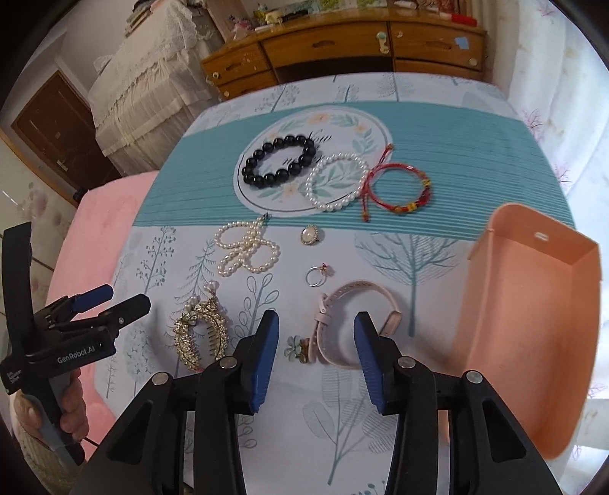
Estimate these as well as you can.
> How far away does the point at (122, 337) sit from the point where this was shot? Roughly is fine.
approx. 9 in
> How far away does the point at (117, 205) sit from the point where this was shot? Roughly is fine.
approx. 26 in
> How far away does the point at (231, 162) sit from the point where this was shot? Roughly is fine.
approx. 12 in
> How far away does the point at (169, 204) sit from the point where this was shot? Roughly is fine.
approx. 12 in
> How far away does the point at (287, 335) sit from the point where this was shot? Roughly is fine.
approx. 7 in
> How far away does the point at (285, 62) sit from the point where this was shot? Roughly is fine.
approx. 27 in
